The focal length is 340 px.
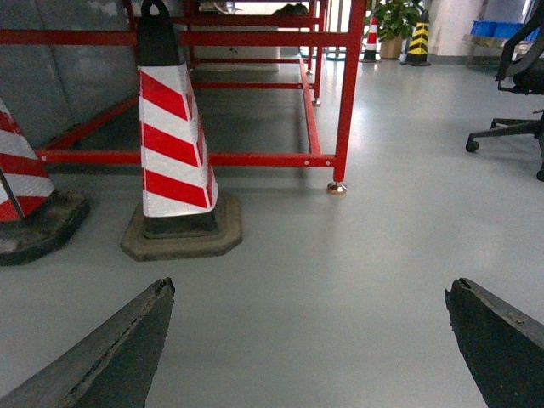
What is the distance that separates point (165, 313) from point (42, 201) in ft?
3.966

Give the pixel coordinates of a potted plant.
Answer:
(391, 21)

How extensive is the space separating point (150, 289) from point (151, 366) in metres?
0.020

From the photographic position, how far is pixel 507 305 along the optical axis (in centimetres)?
8.0

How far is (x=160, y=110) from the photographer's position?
898 millimetres

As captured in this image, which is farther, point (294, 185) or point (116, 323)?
point (294, 185)

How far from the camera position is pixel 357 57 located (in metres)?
1.089

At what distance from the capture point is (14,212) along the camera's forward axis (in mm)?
978

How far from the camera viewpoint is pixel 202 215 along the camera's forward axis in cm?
103.6

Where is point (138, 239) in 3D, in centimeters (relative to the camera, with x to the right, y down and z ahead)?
(-42.7, 8.8, 103.5)

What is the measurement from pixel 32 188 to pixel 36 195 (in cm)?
2.7

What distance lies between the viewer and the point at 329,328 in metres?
0.798

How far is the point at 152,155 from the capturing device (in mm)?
941

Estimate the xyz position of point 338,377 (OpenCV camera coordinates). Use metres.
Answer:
(0.125, 0.345, 0.696)

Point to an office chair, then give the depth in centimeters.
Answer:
(529,78), 145.5 centimeters

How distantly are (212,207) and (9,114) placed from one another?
64.7 centimetres

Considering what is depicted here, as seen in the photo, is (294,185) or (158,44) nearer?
(158,44)

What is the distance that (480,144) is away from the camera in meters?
1.848

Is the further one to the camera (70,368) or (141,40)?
(141,40)
